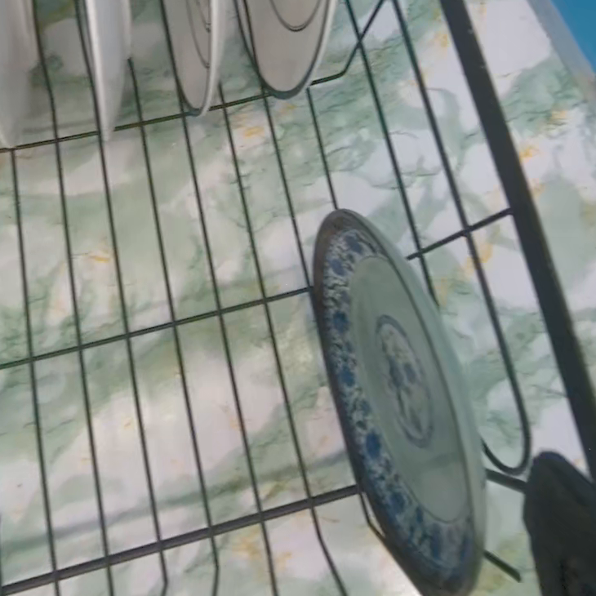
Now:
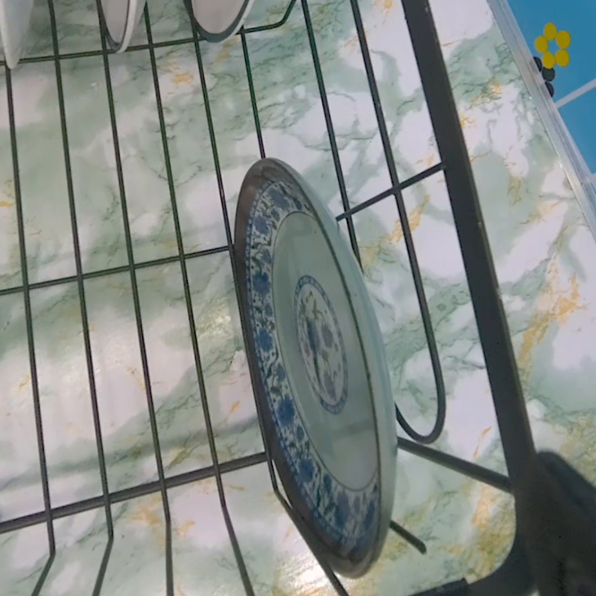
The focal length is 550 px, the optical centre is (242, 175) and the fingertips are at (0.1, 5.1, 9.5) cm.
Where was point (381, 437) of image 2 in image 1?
[469, 468]
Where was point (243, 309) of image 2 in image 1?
[325, 346]
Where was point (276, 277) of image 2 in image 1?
[355, 317]
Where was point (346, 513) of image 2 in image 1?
[440, 544]
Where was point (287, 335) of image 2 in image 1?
[369, 371]
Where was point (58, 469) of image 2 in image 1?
[164, 503]
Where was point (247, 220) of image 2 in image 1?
[324, 263]
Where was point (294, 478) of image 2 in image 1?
[385, 510]
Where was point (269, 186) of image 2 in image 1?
[344, 233]
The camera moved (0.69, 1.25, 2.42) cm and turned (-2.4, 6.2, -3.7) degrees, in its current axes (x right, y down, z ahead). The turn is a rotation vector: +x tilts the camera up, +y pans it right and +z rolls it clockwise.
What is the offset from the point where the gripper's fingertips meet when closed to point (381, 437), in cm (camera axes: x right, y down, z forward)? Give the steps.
In image 1: (469, 468)
Lens distortion: small
With the camera's turn undone = (469, 468) rotated by (2.4, -6.2, 3.7) degrees = (381, 441)
Shift in y = 441 - 437 = 4 px, too small to triangulate
Estimated depth: about 16.3 cm
Right of the camera: about 4.1 cm
Down from the camera: about 7.3 cm
Offset = (right, down, depth) - fingertips = (4.1, 7.3, 16.3) - (0.1, 5.1, 9.5) = (4.0, 2.2, 6.8) cm
Between the fingers? no
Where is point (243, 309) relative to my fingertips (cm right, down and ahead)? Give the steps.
In image 1: (325, 346)
Lens distortion: small, but non-square pixels can throw off triangulation
Estimated depth: about 29.8 cm
Right of the camera: about 0.1 cm
Down from the camera: about 6.8 cm
Offset = (right, down, depth) - fingertips = (0.1, 6.8, 29.8) - (0.1, 5.1, 9.5) = (0.0, 1.7, 20.3) cm
Between the fingers? no
